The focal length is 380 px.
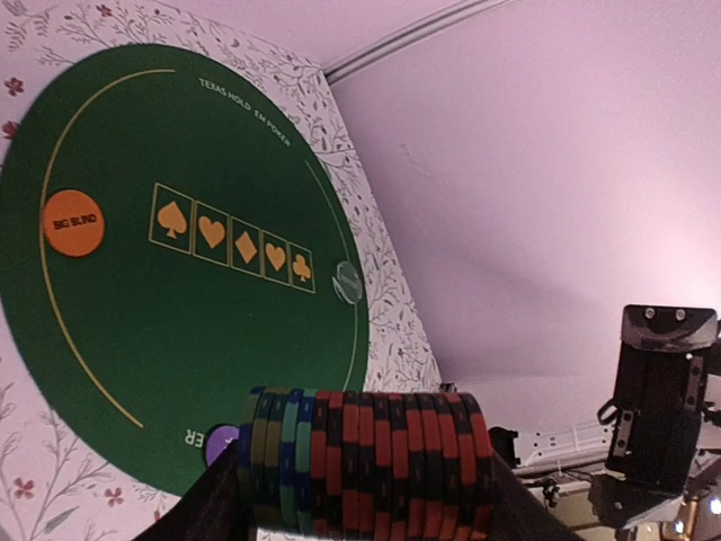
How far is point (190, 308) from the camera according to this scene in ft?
0.96

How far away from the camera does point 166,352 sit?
0.26 meters

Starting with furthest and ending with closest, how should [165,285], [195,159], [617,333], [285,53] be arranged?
1. [617,333]
2. [285,53]
3. [195,159]
4. [165,285]

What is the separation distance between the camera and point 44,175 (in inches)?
7.92

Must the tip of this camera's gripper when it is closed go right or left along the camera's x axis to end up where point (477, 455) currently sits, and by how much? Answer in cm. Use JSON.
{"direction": "right", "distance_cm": 2.4}

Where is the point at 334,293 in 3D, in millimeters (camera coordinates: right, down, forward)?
(-31, 36, 499)

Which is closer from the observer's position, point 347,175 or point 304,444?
point 304,444

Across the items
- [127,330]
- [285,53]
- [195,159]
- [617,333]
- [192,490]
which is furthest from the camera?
[617,333]

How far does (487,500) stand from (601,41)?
31.44 inches

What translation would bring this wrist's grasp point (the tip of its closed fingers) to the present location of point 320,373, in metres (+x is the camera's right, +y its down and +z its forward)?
(-0.042, 0.070, 0.328)

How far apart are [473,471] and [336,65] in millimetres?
809

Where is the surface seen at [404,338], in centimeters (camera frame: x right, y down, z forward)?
(8.3, 12.8, 66.5)

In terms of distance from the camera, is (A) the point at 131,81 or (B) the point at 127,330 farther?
(A) the point at 131,81

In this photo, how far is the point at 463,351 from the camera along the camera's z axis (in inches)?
31.04

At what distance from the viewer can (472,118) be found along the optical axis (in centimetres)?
67.9

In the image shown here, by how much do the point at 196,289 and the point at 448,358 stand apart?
24.79 inches

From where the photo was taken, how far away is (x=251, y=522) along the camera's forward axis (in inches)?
2.85

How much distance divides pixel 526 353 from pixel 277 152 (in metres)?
0.62

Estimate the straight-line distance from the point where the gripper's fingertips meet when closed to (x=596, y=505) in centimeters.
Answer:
18.3

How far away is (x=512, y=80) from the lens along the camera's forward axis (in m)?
0.63

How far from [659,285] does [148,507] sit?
845 millimetres

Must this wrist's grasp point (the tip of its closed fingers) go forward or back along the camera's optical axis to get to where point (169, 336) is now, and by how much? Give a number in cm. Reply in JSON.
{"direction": "forward", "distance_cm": 17.4}

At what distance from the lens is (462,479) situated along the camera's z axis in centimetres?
6.6

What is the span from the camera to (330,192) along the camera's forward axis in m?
0.58

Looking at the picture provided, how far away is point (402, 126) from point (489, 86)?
0.19 metres

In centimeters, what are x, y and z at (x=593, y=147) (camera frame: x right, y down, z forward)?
(43.6, -22.0, 59.9)

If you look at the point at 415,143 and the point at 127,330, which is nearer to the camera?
the point at 127,330
